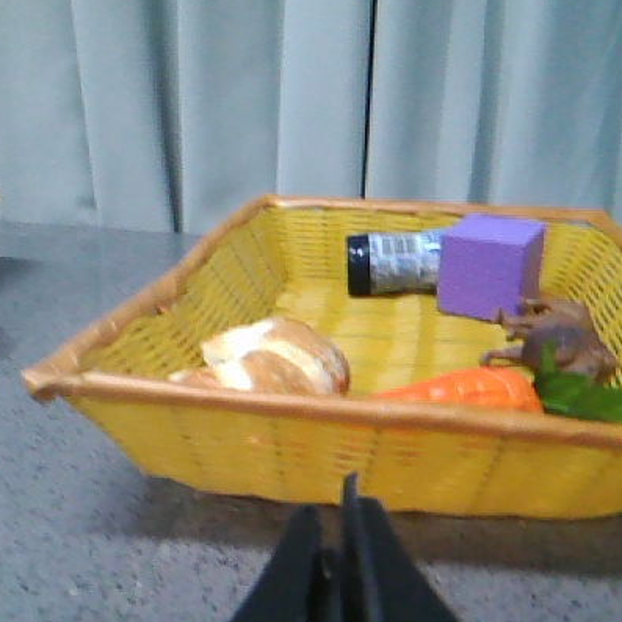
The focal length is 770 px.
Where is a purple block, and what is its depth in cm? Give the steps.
Pixel: (492, 253)
Endpoints: (484, 319), (495, 216)
Span in pixels = sqrt((495 - 484)**2 + (319 - 216)**2) = 104 px
Physical span ~ 7.7 cm
Depth = focal length * physical span / span in pixels = 770 * 7.7 / 104 = 57.0 cm
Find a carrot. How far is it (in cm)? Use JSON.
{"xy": [489, 386], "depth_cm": 35.6}
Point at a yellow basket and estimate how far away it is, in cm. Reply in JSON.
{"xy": [273, 260], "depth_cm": 60.4}
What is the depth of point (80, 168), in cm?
80.8
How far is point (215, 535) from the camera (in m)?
0.33
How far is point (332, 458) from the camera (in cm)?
29.0
